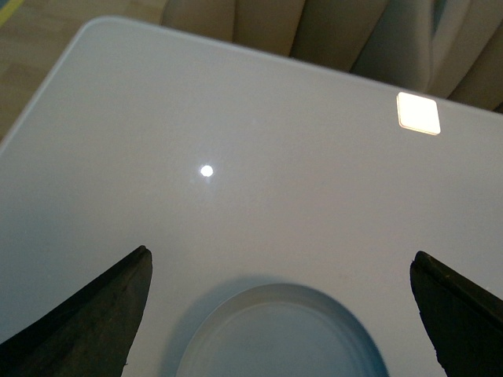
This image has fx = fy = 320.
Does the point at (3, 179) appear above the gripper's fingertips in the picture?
yes
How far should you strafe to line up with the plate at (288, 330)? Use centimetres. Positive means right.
3.0
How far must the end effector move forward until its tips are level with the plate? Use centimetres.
12.8
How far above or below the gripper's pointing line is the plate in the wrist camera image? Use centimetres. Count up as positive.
-21.0
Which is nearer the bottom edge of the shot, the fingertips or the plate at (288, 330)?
the plate at (288, 330)
